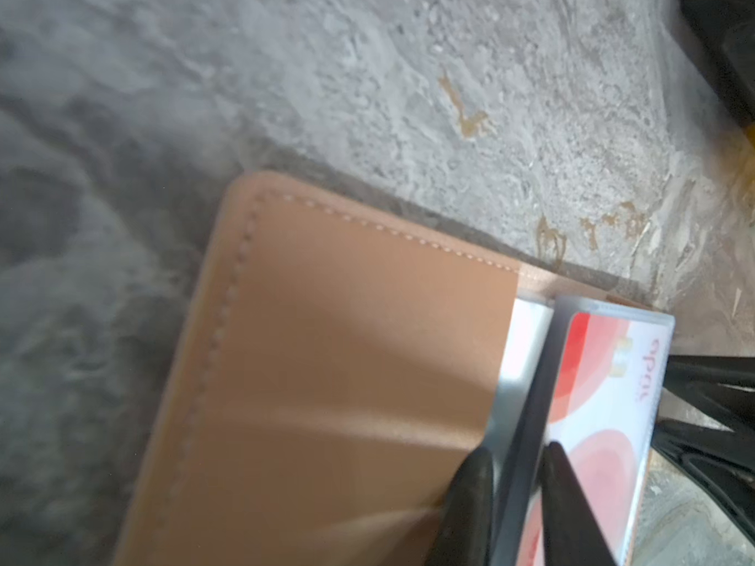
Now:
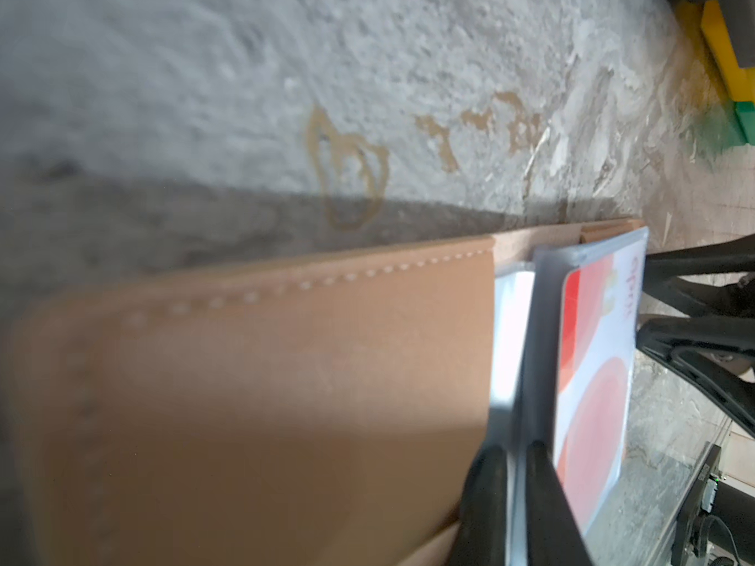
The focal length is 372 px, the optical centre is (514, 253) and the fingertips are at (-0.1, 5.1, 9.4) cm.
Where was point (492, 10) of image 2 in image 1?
[624, 156]
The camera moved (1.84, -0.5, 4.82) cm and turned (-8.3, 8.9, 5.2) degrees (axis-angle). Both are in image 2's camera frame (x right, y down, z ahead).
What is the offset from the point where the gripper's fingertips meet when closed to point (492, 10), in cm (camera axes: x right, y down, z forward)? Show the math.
Match in image 1: (624, 156)
Lens distortion: small
With the camera's turn undone = (624, 156) rotated by (8.3, -8.9, -5.2) degrees = (556, 93)
Parallax in y = 93 - 10 = 83 px
Pixels from centre = 93 - 253 = -160 px
Depth = (focal length · move down - pixels from centre · move ahead) / parallax = (372 · (-0.5) - (-160) · 4.82) / 83 = (-186 - (-771.2)) / 83 = 585.2 / 83 = 7.1 cm
Right of the camera ≈ -0.4 cm
Down from the camera ≈ -4.3 cm
From the fingertips = (right, down, depth) - fingertips = (-0.4, -4.3, 7.1) - (-0.1, 5.1, 9.4) = (-0.3, -9.4, -2.3) cm
Would closing now pinch that exact spot? no
